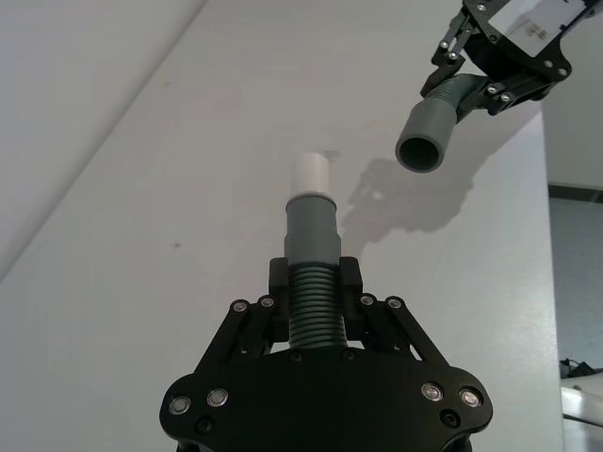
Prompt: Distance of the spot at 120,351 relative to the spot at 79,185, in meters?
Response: 0.21 meters

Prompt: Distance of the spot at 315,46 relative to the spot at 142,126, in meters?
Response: 0.28 meters

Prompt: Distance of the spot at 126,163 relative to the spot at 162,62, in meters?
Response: 0.22 meters

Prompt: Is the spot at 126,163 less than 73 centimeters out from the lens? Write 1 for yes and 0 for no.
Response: 1

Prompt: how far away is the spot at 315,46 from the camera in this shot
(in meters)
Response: 0.55 meters

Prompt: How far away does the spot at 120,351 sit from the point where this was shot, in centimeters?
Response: 28 centimeters

